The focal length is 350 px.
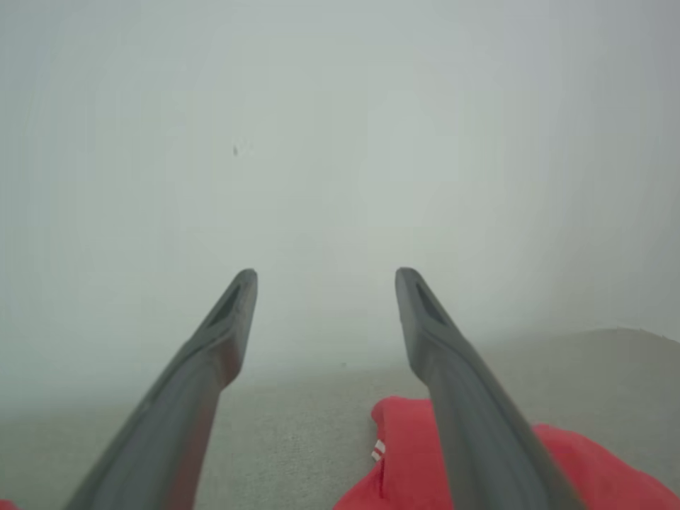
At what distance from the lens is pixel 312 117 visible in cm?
44.7

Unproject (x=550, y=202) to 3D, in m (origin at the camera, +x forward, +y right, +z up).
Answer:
(0.606, 0.363, 0.090)

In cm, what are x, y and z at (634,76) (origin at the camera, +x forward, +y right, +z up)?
(58.3, 49.2, 30.0)

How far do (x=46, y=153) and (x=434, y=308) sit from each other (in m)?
0.471

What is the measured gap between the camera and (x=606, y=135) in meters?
0.602

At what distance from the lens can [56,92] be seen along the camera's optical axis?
1.172 feet

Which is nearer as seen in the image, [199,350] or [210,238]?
[199,350]

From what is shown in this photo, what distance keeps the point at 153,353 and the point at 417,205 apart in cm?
44.3

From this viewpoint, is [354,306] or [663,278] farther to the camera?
[663,278]

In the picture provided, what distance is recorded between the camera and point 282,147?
44.6cm

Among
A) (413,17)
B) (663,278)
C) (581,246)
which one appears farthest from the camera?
(663,278)

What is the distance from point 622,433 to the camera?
1.067 feet

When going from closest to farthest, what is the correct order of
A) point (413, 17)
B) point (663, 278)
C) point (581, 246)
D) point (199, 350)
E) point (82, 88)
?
point (199, 350), point (82, 88), point (413, 17), point (581, 246), point (663, 278)

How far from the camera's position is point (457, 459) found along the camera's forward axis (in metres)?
0.066

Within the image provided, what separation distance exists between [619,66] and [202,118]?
655 mm

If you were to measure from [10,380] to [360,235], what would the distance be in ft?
1.710

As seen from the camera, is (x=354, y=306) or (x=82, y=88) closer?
(x=82, y=88)

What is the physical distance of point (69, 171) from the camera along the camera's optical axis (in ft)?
1.248

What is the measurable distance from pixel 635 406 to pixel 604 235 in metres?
0.408

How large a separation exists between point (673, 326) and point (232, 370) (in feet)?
3.707

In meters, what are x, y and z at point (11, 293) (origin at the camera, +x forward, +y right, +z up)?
(0.393, -0.408, -0.047)

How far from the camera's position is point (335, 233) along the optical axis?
50.1 centimetres

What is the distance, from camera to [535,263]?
635 mm
